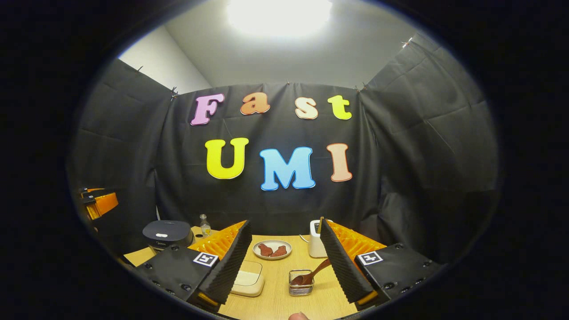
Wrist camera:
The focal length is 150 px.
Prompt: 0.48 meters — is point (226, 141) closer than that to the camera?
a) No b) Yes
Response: a)

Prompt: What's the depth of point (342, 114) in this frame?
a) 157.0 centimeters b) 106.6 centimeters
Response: b)

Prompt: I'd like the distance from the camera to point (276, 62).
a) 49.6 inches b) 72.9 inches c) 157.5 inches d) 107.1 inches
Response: b)

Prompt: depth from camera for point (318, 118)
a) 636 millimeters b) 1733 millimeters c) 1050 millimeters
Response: c)

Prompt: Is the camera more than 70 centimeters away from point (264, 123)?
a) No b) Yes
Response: b)

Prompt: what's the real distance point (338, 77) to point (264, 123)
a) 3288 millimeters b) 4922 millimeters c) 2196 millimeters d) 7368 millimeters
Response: c)

